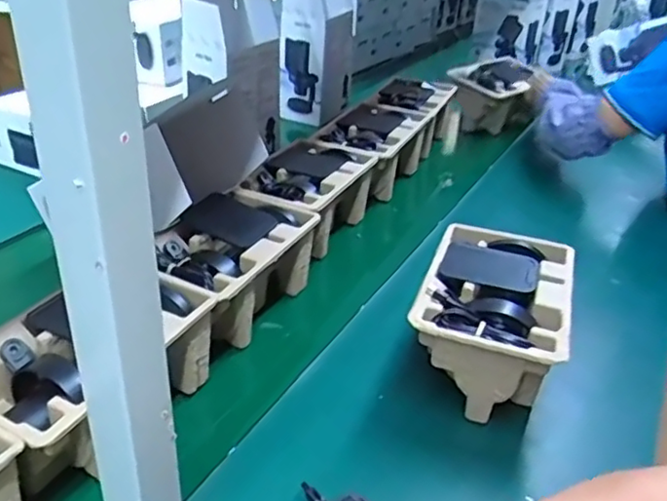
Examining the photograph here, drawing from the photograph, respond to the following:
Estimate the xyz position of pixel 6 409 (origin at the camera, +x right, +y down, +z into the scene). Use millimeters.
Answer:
(-292, 142, 551)

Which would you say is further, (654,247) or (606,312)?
(654,247)

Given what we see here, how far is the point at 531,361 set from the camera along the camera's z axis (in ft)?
1.87

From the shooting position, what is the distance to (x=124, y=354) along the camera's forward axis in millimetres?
350

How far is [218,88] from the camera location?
3.513 feet

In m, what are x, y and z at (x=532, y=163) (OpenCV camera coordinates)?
(0.367, -0.162, 1.185)

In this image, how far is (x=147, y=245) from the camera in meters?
0.35

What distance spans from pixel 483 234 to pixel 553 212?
47.2 centimetres

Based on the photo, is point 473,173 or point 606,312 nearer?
point 606,312

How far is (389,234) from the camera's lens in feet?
3.52

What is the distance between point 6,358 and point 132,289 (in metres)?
0.28

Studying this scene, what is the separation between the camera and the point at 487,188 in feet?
3.85

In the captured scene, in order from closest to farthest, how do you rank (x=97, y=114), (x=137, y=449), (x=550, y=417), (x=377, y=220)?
(x=97, y=114) → (x=137, y=449) → (x=550, y=417) → (x=377, y=220)

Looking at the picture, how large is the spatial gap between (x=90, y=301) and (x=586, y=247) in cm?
87.7

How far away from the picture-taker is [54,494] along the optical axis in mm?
509

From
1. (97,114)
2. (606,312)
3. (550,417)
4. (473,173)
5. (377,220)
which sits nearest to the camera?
(97,114)

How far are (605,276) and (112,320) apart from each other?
0.76 metres

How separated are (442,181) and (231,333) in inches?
25.13

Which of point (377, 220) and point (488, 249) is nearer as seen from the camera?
point (488, 249)

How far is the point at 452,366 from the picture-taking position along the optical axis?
2.006 ft

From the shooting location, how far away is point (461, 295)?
664mm

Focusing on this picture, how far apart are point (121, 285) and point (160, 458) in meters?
0.14

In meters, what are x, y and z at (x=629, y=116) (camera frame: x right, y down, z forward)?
(0.482, -0.218, 1.049)
